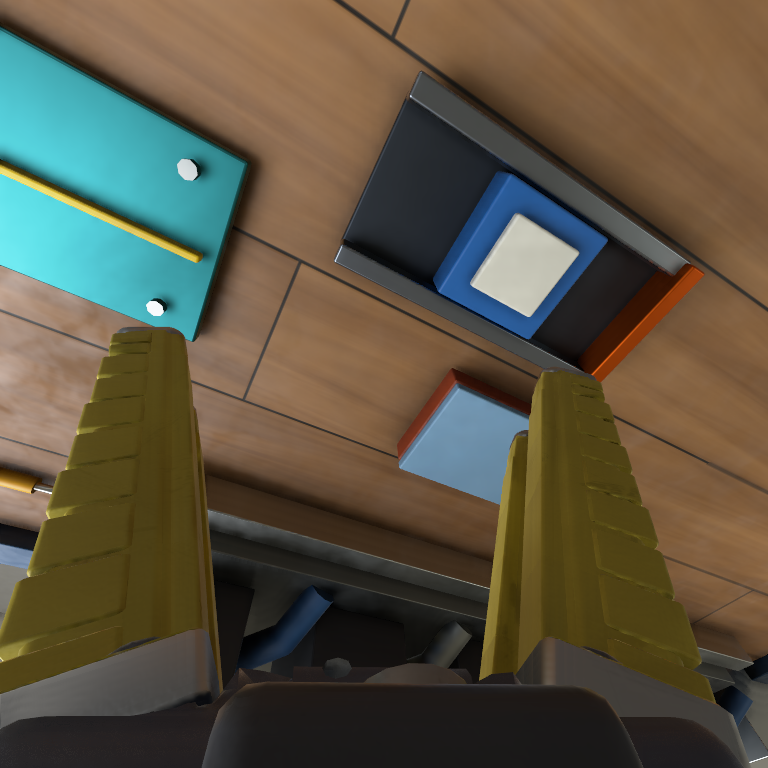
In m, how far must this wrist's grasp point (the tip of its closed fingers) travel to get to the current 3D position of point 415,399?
0.212

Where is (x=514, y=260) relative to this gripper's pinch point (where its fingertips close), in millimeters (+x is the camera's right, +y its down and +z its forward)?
(89, -83, 96)

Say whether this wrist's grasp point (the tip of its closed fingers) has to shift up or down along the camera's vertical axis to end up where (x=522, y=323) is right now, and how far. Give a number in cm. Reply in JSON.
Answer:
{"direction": "up", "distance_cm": 4.8}

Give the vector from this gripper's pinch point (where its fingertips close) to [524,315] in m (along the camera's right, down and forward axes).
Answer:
(0.106, -0.053, 0.124)

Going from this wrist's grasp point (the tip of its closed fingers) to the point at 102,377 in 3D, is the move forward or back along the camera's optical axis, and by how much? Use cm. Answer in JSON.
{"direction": "back", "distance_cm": 4.8}

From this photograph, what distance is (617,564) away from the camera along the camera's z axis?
71 mm

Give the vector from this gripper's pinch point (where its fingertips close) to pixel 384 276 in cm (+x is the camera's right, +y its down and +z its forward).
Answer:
(0.7, -7.8, 11.5)

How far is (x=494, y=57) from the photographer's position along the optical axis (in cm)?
22.5

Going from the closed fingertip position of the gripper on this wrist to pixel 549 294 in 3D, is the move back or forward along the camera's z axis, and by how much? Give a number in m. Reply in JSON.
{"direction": "forward", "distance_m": 0.116}

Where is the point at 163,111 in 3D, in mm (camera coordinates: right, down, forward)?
(-133, -165, 233)

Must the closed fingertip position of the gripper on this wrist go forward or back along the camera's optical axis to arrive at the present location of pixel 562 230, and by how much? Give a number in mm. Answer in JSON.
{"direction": "forward", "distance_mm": 94}

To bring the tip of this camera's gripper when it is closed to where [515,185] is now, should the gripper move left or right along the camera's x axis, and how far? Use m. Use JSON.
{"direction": "right", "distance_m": 0.084}

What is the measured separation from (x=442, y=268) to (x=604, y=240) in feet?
0.337

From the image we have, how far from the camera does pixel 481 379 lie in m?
0.346

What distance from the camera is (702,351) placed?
33.9 cm

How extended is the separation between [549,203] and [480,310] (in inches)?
2.96

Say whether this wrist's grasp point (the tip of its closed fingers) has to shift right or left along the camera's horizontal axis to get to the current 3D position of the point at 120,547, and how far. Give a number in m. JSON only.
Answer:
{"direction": "left", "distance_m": 0.035}

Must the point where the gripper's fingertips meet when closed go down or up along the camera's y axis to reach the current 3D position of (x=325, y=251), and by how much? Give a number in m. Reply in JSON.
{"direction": "up", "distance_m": 0.102}

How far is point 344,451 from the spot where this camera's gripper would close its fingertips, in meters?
0.249

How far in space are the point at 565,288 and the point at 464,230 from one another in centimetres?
7.9
